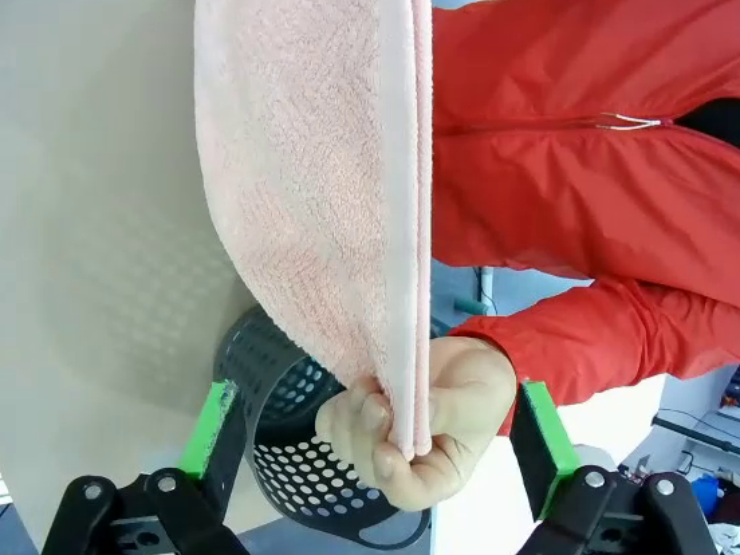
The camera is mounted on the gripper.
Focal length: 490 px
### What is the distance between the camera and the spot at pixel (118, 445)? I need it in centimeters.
Estimated at 51.3 centimeters.

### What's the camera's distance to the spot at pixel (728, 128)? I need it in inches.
Close to 13.9 inches.

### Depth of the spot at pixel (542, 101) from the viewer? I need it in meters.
Looks like 0.485 meters.

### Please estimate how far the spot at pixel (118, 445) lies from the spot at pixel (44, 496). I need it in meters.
The distance is about 0.127 meters.

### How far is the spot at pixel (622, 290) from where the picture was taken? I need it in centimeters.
It's about 46.6 centimeters away.

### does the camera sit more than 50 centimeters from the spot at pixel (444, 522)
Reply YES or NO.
YES.

